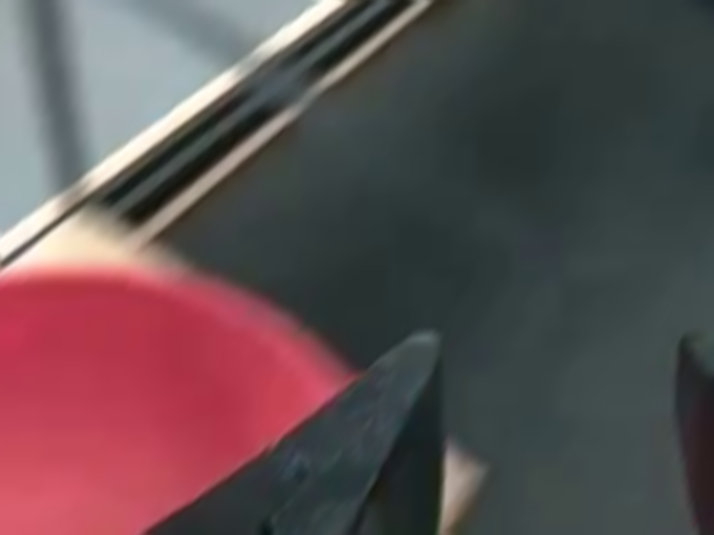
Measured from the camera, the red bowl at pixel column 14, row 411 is 11 inches away.
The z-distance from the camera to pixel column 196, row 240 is 17 inches.
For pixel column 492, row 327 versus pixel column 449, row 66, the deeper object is pixel column 449, row 66.
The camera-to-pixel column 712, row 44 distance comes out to 22 inches.
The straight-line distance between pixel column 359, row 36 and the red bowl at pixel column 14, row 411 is 12 inches.
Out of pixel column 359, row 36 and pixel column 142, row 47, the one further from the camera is pixel column 142, row 47.
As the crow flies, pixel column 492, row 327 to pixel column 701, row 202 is 6 inches.
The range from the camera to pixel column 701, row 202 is 19 inches.
